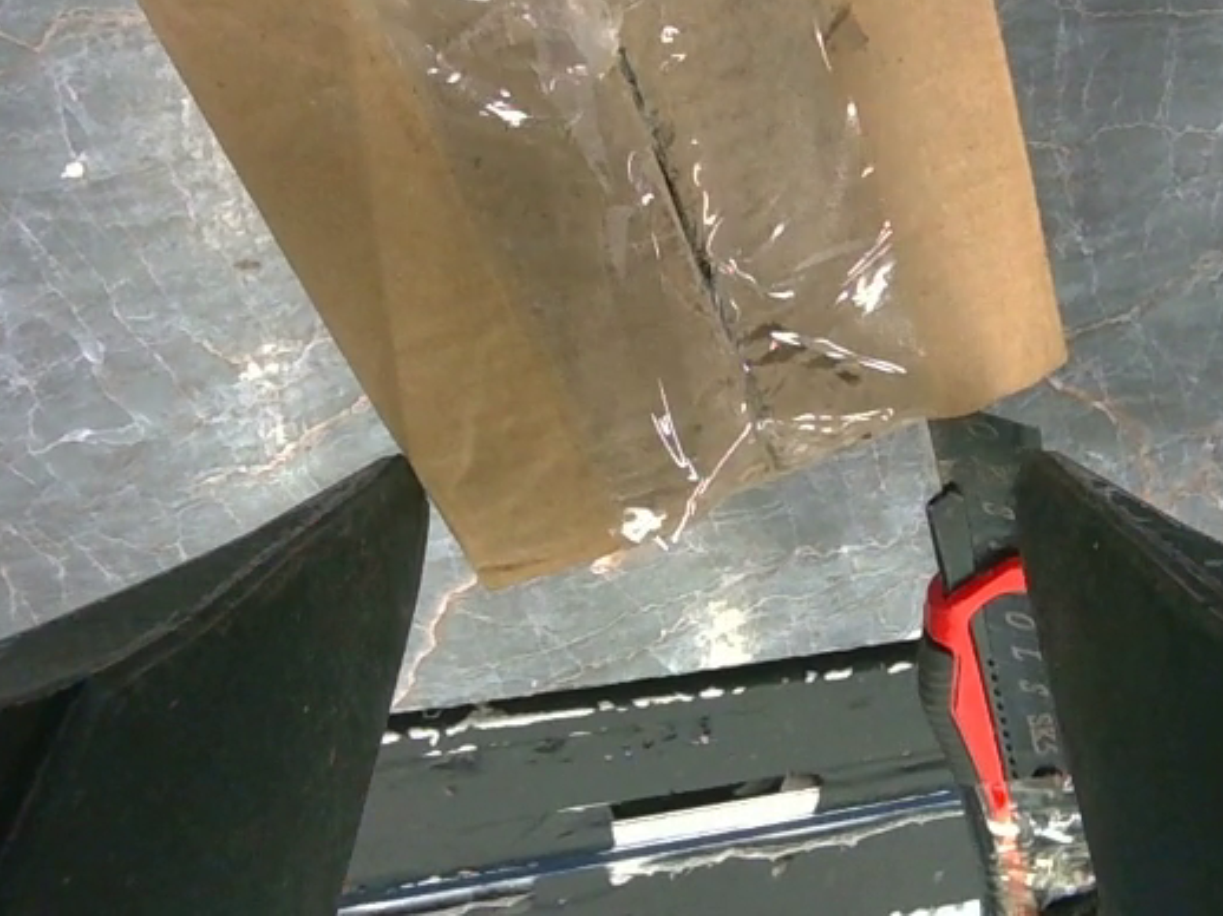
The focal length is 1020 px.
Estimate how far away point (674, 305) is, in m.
0.132
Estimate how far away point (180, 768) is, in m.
0.082
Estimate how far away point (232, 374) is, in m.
0.246
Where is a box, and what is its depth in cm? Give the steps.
Position in the image: (572, 20)
Opposite edges: (246, 187), (992, 15)
Size in pixels = √((992 − 246)² + (187 − 15)²) = 766 px
Real size ≈ 9.2 cm
Depth = focal length × real size ÷ size in pixels = 1020 × 9.2 ÷ 766 = 12.3 cm
